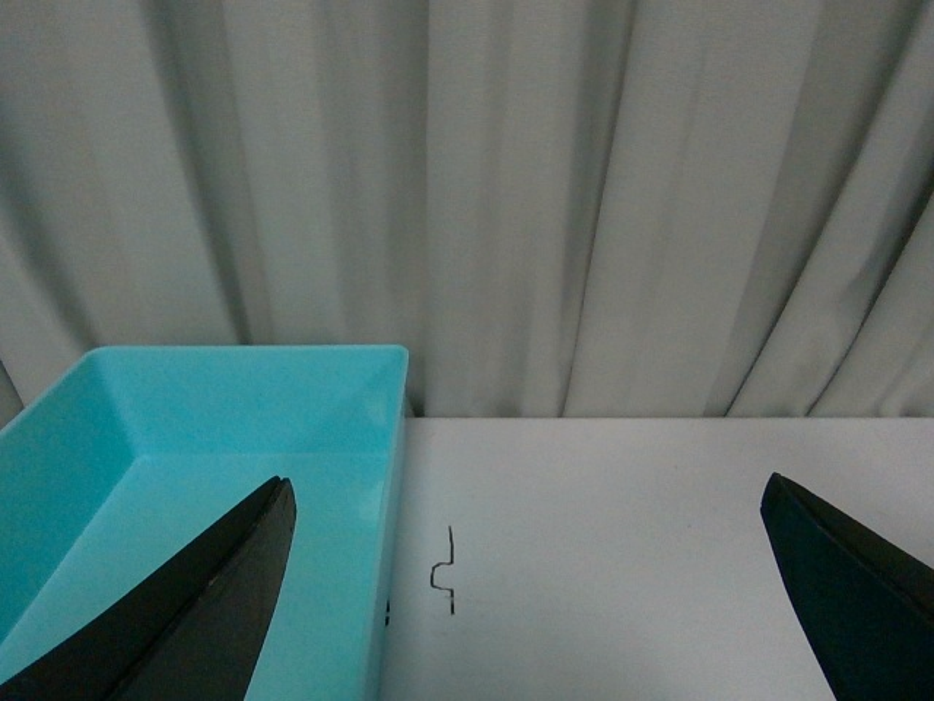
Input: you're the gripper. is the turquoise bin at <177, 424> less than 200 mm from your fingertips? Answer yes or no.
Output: No.
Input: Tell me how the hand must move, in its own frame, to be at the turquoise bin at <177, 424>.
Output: Left 244 mm; down 212 mm; forward 305 mm.
